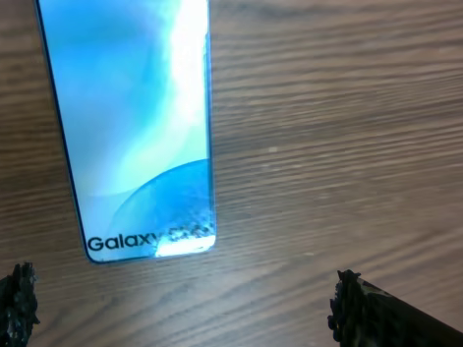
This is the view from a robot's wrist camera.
Centering the tool tip on the phone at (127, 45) calls for a sideways translation of 2.8 cm to the left.
Counting only the direction the gripper points, the phone is ahead of the jaw tips by 9.1 cm.
